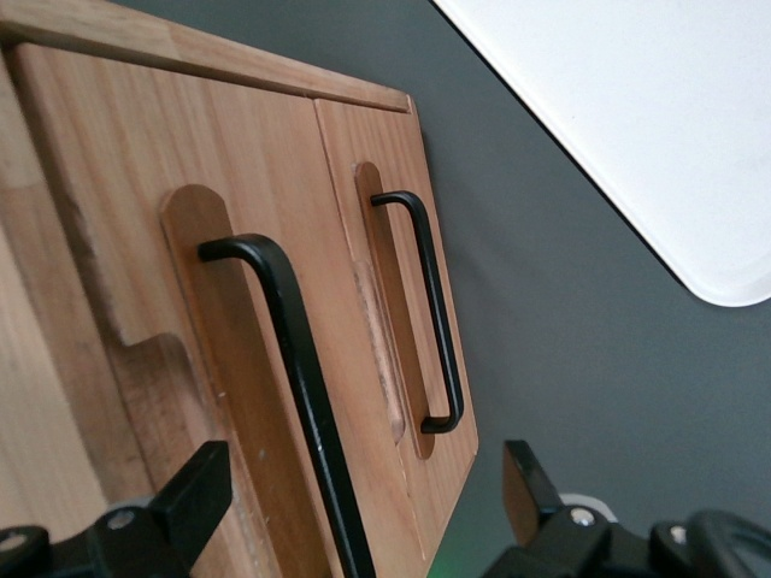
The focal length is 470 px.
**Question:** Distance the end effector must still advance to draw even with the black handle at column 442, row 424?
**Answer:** Around 0.163 m forward.

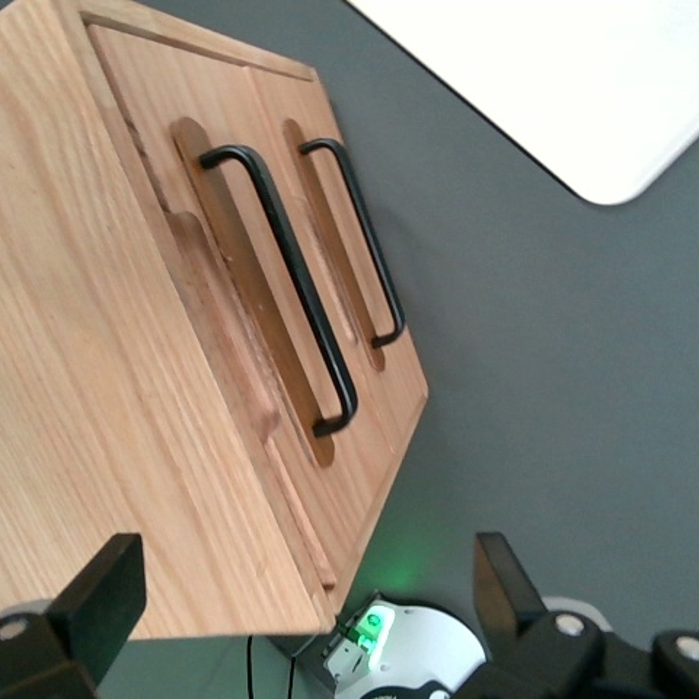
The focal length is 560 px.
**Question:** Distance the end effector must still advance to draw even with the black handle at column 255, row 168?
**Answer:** Around 0.145 m forward.

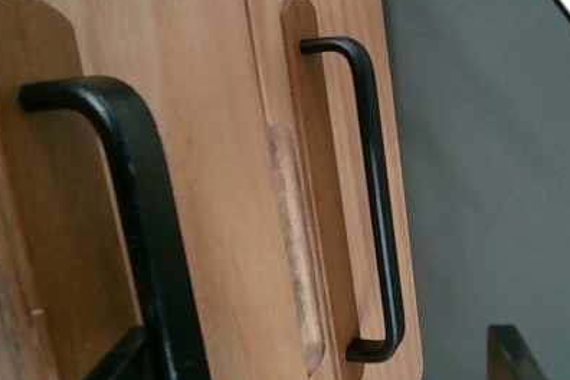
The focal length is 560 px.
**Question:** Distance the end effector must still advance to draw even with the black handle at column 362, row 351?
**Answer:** Around 0.130 m forward.

